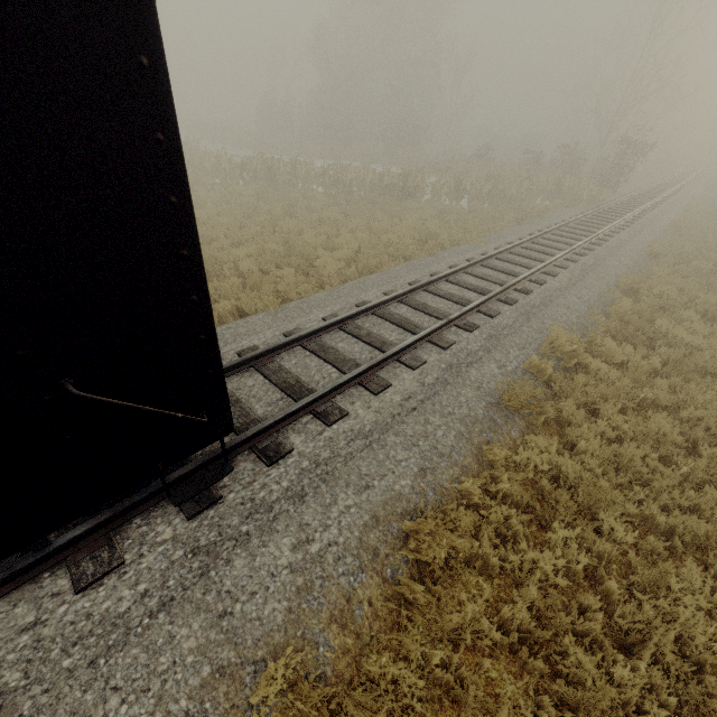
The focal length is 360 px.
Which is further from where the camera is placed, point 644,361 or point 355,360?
point 644,361

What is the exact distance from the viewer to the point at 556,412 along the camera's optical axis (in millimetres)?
6117

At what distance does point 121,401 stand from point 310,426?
9.87 feet

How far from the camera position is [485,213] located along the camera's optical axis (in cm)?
1783

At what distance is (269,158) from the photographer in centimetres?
2291

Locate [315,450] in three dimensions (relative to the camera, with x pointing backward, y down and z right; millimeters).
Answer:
(-4859, 1253, -585)

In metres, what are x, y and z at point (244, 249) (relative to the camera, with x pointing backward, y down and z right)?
(-11.81, -3.60, -3.75)

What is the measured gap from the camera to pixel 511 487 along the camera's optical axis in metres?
4.96

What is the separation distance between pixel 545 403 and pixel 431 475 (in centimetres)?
271

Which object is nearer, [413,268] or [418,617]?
[418,617]

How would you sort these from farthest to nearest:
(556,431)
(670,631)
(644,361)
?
1. (644,361)
2. (556,431)
3. (670,631)

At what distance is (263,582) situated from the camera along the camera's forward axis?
3609 mm

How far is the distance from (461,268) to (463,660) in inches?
360

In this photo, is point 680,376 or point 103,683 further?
point 680,376

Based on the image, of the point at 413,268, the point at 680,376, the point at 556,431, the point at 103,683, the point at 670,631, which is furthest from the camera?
the point at 413,268

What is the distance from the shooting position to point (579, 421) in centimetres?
622

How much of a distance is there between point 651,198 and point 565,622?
103 ft

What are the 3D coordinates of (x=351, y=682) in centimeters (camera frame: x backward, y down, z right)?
(-340, 307, -7)

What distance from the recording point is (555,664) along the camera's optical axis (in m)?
3.64

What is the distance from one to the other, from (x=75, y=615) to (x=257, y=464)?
208cm

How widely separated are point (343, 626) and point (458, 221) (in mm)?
16392

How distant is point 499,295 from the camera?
936 cm
